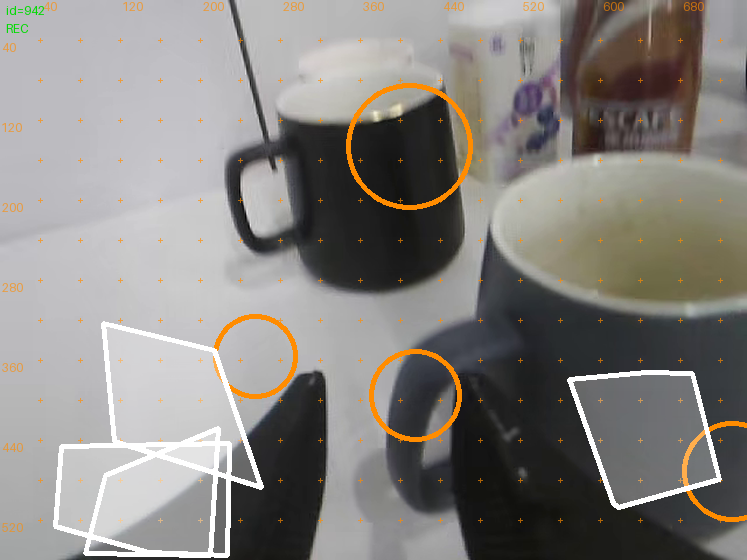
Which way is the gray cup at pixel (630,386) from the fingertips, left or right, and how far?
right 5.5 cm

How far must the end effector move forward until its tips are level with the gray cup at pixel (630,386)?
0.9 cm

